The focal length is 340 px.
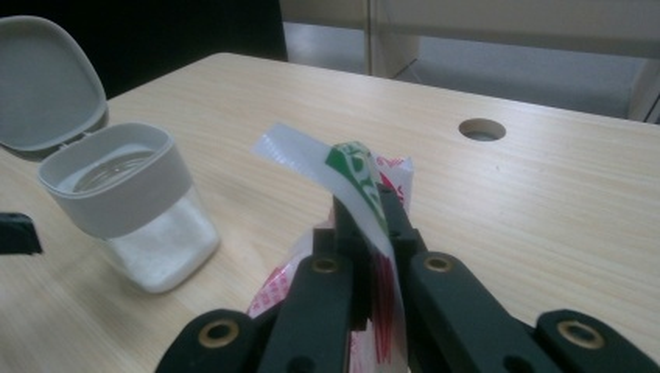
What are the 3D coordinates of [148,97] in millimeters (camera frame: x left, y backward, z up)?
(293, -546, 145)

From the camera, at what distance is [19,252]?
18.2 cm

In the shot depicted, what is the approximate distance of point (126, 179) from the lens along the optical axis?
0.194m

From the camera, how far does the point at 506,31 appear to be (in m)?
1.331

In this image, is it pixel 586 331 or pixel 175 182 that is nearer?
pixel 586 331

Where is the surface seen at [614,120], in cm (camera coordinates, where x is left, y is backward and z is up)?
(-30.6, -36.1, 7.1)

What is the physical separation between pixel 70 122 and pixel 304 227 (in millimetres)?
188

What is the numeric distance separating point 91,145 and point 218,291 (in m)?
0.137

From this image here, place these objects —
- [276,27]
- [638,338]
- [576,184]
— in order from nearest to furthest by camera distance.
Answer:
[638,338]
[576,184]
[276,27]

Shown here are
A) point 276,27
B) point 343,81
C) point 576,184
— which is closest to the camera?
point 576,184

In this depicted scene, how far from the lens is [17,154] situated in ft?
0.705

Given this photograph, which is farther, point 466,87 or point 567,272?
point 466,87

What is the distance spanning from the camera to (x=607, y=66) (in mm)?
1791

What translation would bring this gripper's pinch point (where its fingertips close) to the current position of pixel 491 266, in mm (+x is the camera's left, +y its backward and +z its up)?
(-108, -131, -51)

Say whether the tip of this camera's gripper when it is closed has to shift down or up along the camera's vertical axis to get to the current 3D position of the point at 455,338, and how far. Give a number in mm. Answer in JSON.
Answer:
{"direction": "down", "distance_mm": 17}

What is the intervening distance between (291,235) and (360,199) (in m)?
0.208

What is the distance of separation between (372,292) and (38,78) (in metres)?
0.258

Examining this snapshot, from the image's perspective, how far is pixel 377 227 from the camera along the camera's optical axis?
8.2 centimetres

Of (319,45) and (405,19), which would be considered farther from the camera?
(319,45)

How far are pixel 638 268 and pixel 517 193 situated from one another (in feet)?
0.311

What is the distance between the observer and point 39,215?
13.58 inches

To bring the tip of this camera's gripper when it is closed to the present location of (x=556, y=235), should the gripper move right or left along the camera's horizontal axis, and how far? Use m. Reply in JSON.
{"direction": "right", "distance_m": 0.165}

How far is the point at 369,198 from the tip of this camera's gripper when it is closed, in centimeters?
2.6

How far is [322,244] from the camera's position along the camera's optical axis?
8.7 cm

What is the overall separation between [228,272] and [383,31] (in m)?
1.648

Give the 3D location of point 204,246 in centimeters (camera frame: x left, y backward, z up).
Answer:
(9.8, -26.7, -4.7)

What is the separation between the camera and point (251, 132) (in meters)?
0.425
